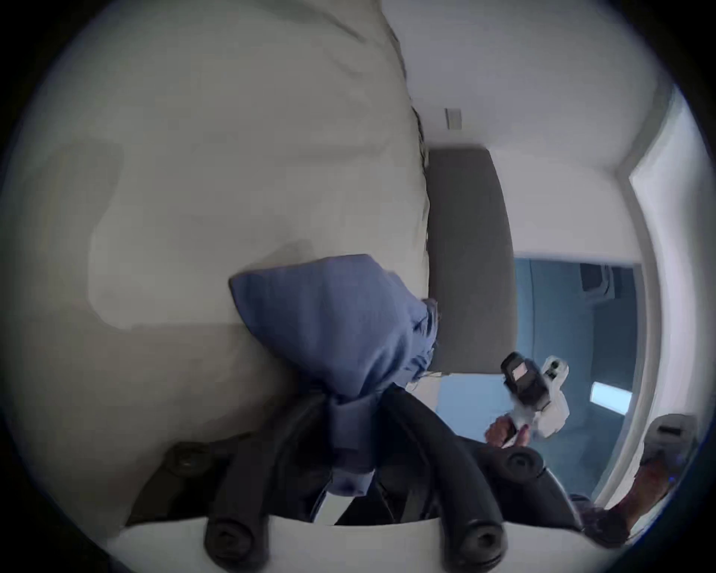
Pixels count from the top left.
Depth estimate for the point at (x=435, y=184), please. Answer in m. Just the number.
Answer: 1.18
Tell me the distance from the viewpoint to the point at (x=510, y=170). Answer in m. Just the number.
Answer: 1.09
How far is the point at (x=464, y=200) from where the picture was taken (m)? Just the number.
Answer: 1.09
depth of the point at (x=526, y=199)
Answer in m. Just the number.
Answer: 1.02
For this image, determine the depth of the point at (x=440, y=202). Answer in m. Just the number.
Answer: 1.14
